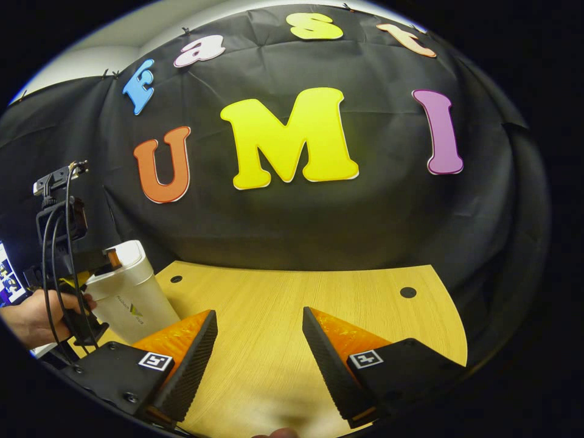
Input: how far is the point at (160, 246) from the point at (410, 205) in real life
Output: 96.4 centimetres
Input: How far back from the lens is the point at (263, 224)?
Output: 59.9 centimetres
Input: Looking at this photo, what's the depth of the point at (410, 205)?
Output: 50.2 centimetres
Input: Relative to the camera, is the point at (425, 188) nearer than the point at (160, 246)? Return a boolean.
Output: true
Input: Which is further off, the point at (207, 289) or the point at (201, 308)?
Output: the point at (207, 289)
Input: How far does the point at (132, 182) lie from the point of view of this shot?
Output: 60.8 centimetres
